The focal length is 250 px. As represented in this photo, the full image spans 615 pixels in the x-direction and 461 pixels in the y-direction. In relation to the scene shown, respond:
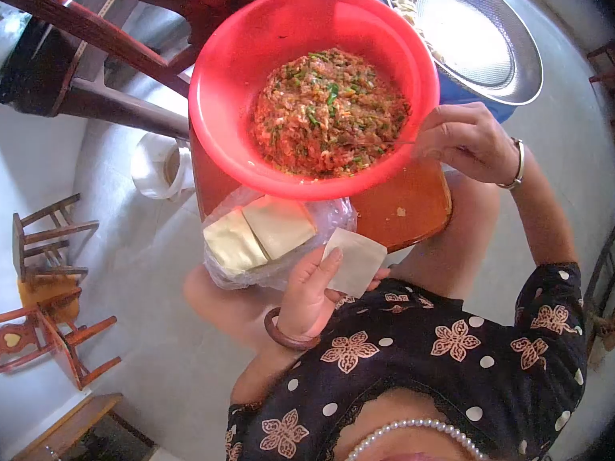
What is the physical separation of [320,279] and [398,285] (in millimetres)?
264

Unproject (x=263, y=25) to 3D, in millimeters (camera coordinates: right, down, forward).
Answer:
(-62, -317, 274)

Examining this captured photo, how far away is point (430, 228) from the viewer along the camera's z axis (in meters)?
0.367

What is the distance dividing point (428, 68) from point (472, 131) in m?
0.142

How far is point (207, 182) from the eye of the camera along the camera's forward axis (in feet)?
1.308

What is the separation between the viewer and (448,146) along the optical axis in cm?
17.9

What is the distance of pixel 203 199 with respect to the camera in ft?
1.333

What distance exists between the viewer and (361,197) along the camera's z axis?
0.374 meters

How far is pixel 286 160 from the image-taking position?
1.109 feet

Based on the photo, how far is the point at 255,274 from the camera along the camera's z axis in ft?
1.052

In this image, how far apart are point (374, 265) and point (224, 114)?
295mm

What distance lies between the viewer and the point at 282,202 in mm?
302

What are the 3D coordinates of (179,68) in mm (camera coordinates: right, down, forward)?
(-225, -292, 323)

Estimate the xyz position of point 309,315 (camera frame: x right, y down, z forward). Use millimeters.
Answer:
(3, 94, 259)

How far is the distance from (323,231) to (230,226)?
4.96 inches

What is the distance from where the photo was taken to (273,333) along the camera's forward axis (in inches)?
10.79
